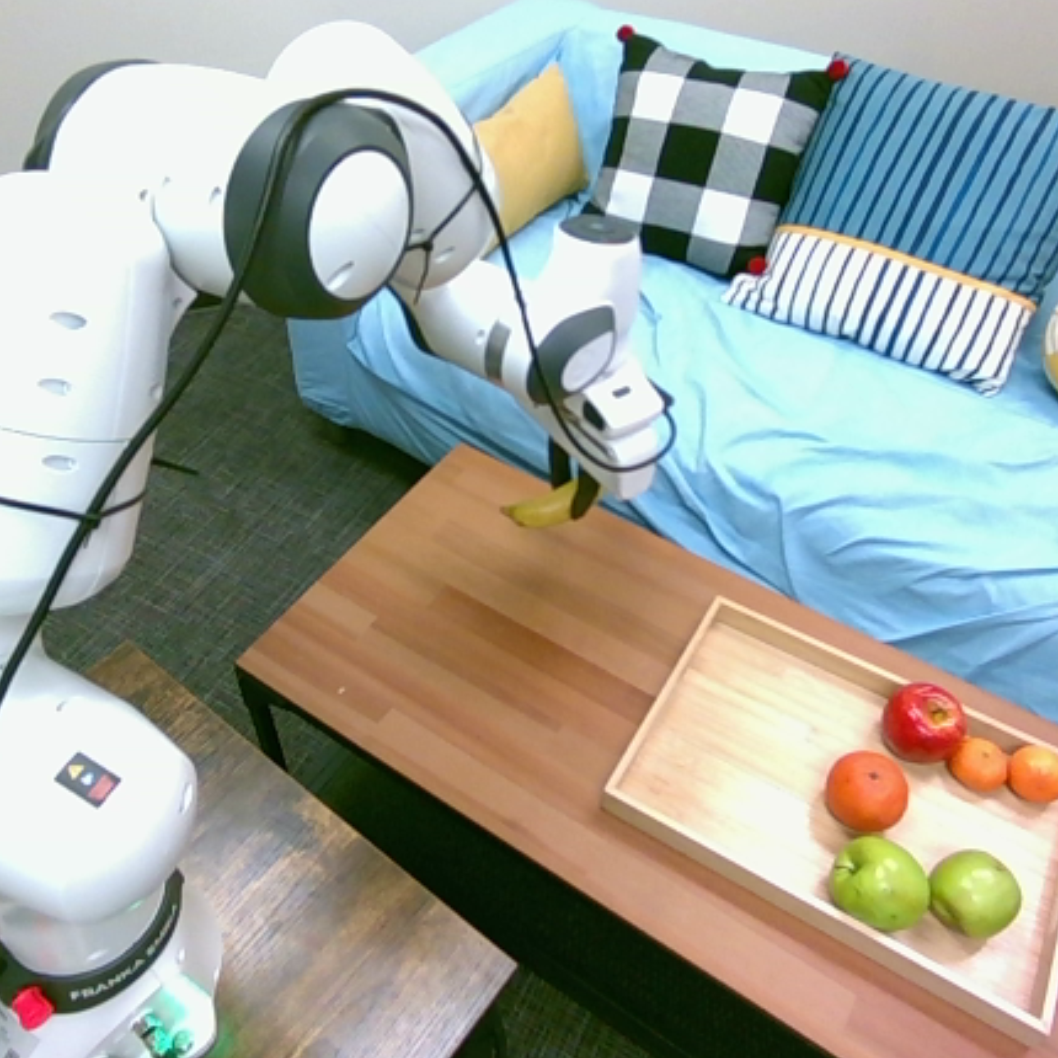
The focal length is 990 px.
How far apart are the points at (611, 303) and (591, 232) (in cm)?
6.3
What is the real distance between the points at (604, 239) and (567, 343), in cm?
10.3
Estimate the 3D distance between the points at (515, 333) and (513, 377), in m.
0.04
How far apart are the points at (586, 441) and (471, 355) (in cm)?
18.9
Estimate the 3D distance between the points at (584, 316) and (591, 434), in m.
0.18
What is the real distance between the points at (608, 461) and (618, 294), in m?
0.17
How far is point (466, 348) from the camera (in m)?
0.87
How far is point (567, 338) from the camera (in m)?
0.82
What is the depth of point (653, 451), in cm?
95.9
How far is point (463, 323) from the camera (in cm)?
86.3
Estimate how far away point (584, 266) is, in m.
0.85
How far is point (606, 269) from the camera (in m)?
0.85
